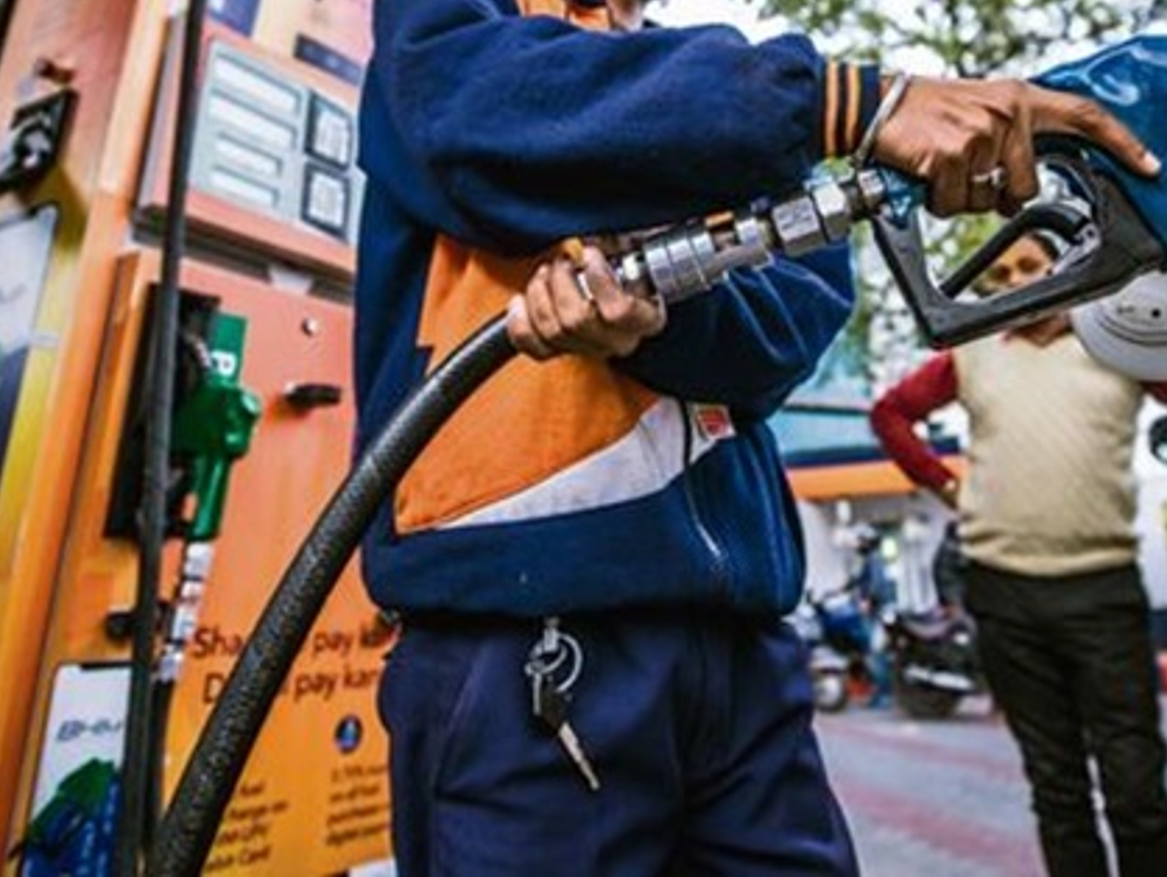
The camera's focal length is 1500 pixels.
Determine whether the pump hose connector located at (749, 236) is narrower than 20 millimetres. Answer: No
how long is the thing, the pump hose connector located at (749, 236) Answer: 221 millimetres
What's the 3D distance the navy blue jacket located at (529, 182) to the pump hose connector located at (749, 236)? Answer: 198 millimetres
